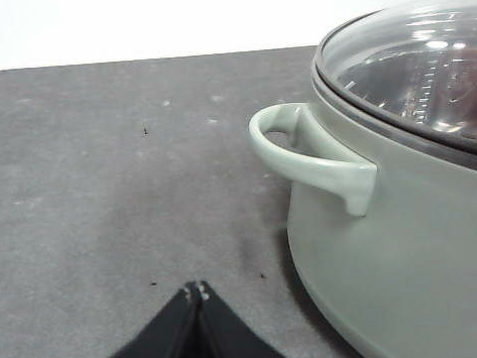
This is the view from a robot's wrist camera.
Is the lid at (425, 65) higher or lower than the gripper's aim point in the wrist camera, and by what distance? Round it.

I'd say 2 inches up.

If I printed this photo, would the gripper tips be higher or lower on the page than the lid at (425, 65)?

The gripper tips are lower in the photo.

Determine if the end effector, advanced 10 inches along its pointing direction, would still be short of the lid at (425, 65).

Nope

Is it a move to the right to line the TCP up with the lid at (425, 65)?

Yep

